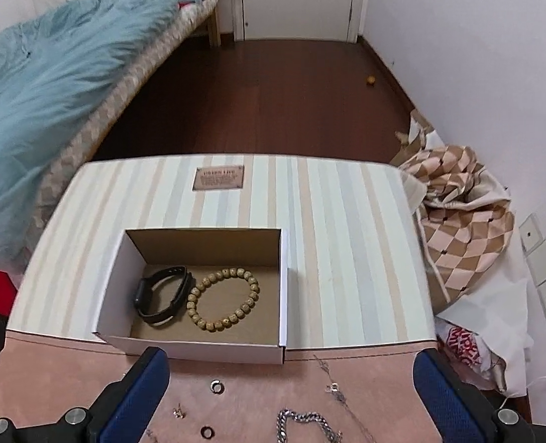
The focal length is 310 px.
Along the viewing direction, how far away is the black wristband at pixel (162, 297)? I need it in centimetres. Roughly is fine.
33 cm
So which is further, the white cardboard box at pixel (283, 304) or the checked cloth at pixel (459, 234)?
the checked cloth
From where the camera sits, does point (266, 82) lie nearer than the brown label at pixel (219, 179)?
nope
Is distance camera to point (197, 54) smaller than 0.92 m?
nope
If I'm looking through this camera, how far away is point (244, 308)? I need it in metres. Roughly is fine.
0.32 m
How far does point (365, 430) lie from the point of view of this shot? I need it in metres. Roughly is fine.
0.24 m
